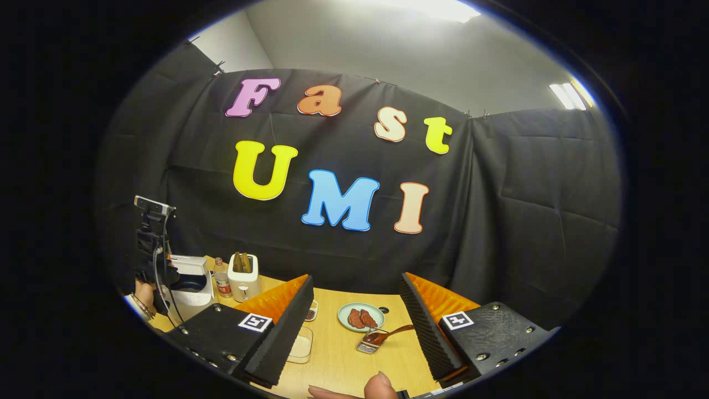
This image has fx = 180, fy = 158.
For this image, determine the depth of the spot at pixel (278, 243).
Roughly 83.0 centimetres.
the depth at the spot at pixel (354, 316)?
Roughly 60.2 centimetres.
the spot at pixel (423, 205) vs the spot at pixel (401, 314), which is further away
The spot at pixel (423, 205).
